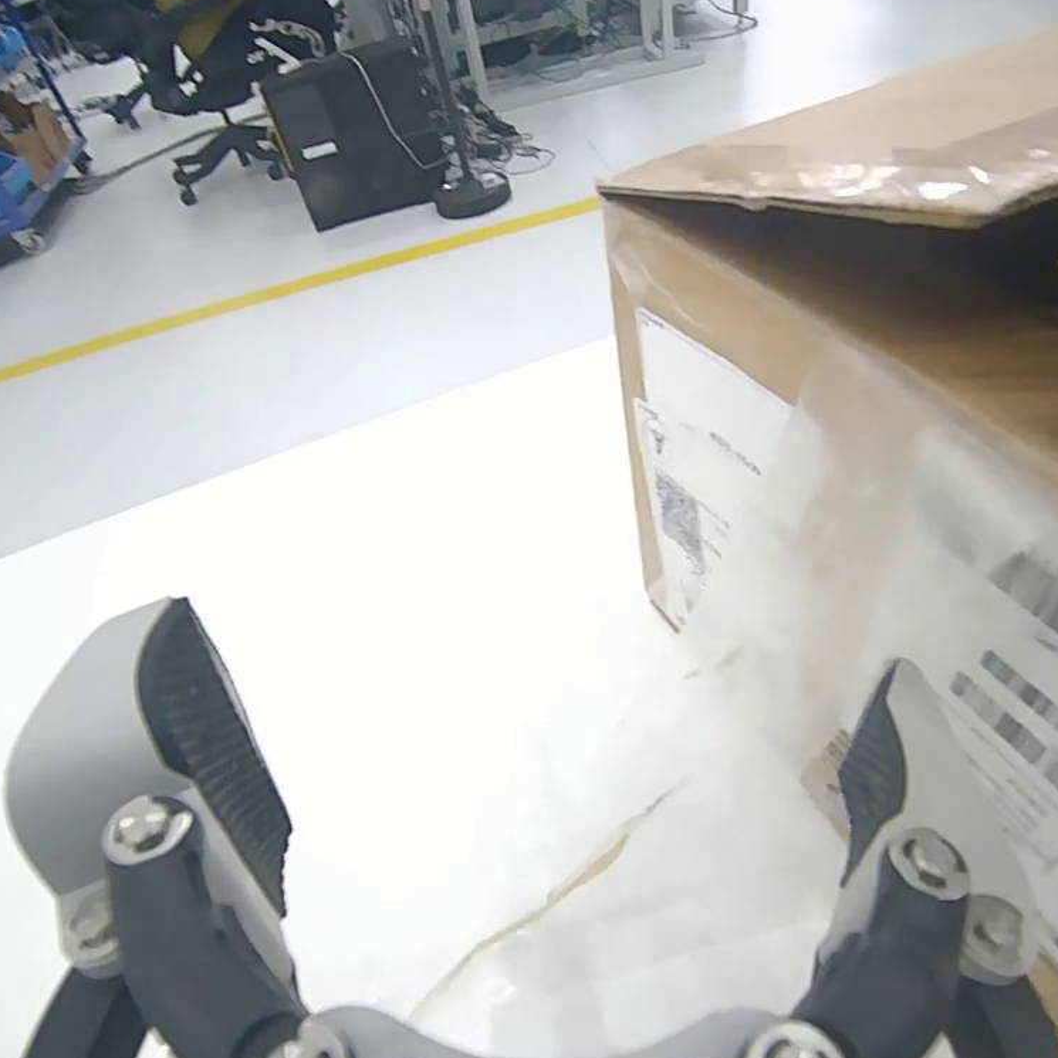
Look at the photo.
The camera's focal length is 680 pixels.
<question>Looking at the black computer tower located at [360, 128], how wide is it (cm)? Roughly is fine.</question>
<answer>51 cm</answer>
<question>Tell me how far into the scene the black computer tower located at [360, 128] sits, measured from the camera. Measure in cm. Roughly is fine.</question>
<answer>212 cm</answer>
